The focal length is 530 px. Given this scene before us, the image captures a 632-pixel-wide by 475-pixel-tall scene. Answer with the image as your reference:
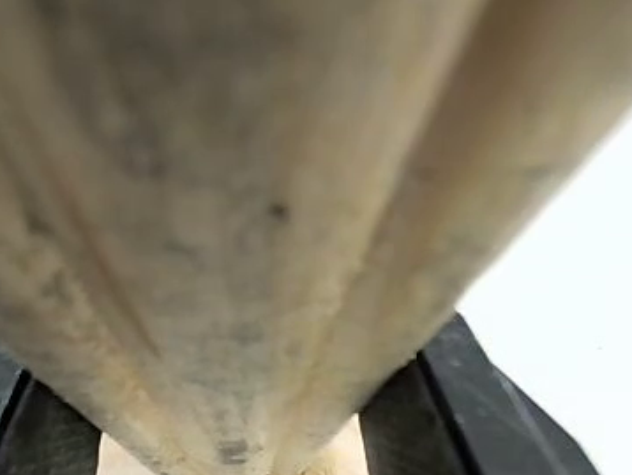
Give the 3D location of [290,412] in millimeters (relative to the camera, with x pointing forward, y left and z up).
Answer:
(74, 4, -24)

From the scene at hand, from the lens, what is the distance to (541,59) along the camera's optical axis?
0.042 metres

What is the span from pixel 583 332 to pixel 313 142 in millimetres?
175

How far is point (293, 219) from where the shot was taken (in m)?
0.048

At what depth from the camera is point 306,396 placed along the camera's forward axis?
0.072 meters

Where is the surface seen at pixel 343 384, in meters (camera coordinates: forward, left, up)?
(0.071, -0.003, -0.019)

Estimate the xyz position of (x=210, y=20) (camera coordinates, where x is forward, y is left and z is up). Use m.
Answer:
(0.036, 0.007, 0.015)

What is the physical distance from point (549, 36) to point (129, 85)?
0.030 metres

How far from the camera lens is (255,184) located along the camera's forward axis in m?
0.045

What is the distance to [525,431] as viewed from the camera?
6.2cm

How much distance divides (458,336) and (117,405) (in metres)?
0.044

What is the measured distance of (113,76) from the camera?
1.47 inches

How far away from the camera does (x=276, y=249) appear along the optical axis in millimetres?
51

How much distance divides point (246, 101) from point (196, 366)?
1.34 inches

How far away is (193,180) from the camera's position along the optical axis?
0.143ft

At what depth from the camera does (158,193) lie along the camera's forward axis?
44 mm
